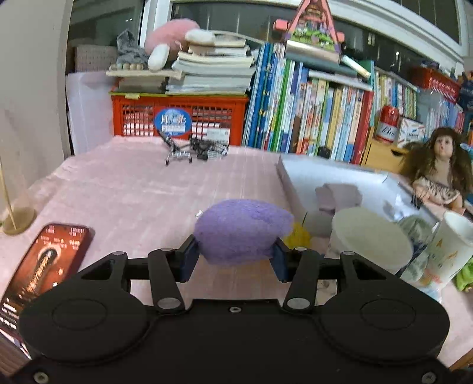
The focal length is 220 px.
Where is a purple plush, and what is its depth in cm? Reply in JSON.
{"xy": [233, 232], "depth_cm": 13.7}
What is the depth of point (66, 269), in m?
0.164
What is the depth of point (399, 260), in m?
0.121
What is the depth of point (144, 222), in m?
0.270
